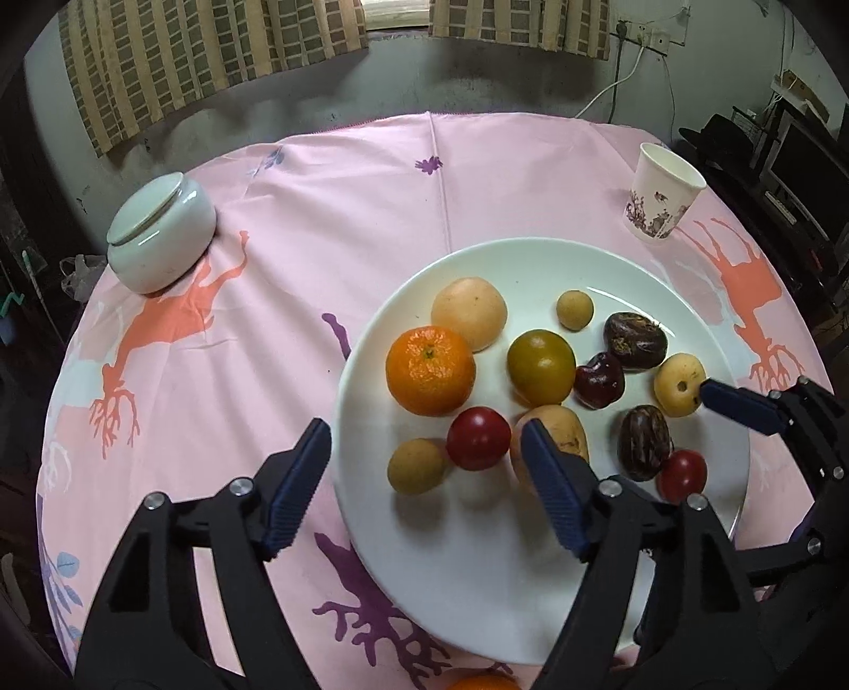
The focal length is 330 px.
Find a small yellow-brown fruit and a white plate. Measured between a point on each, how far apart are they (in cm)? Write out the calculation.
Small yellow-brown fruit: pixel (417, 463), depth ≈ 13.3 cm
White plate: pixel (467, 557), depth ≈ 13.4 cm
Gap in the image plane ≈ 5.9 cm
Depth gap = 13.4 − 13.3 = 0.1 cm
Distance = √(gap in the image plane² + depth gap²) = √(5.9² + 0.1²) = 5.9 cm
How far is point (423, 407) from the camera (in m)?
0.157
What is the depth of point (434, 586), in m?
0.117
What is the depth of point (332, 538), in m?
0.143
